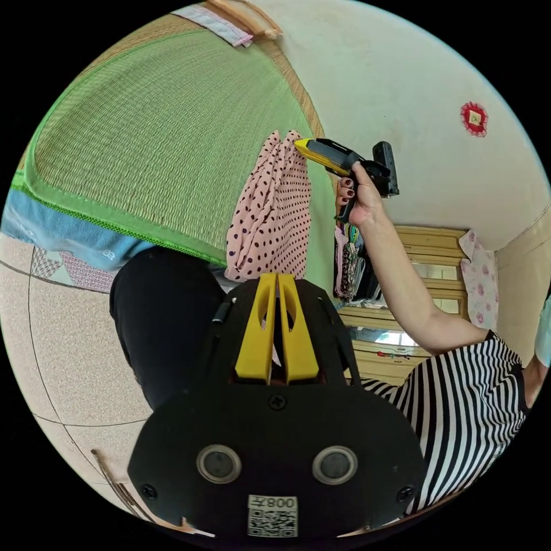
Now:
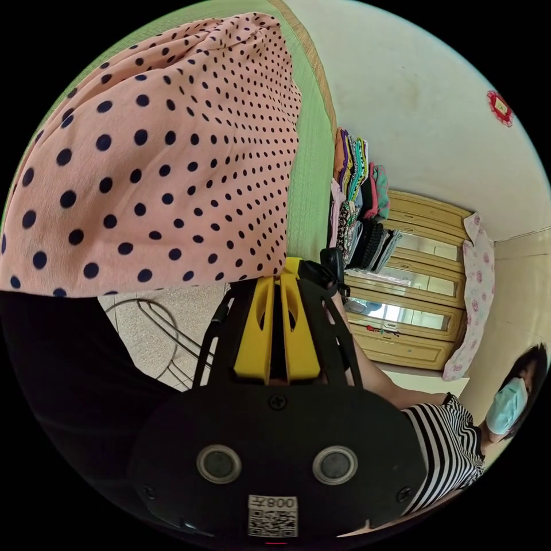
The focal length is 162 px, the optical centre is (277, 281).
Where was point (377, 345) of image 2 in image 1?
[388, 369]
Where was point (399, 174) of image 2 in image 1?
[394, 211]
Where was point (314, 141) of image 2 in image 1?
[319, 205]
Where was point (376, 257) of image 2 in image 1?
[379, 286]
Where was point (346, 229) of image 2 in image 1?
[349, 266]
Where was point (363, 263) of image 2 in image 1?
[368, 293]
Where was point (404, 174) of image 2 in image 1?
[398, 209]
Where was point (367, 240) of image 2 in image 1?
[369, 273]
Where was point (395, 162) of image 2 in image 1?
[389, 200]
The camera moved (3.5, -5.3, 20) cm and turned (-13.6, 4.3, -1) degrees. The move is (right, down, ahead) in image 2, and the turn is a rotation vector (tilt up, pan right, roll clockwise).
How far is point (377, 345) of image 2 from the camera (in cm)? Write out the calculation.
In image 1: (388, 369)
Lens distortion: too large to triangulate
Depth ≈ 151.7 cm
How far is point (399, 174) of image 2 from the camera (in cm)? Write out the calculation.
In image 1: (394, 211)
Lens distortion: too large to triangulate
Depth ≈ 105.7 cm
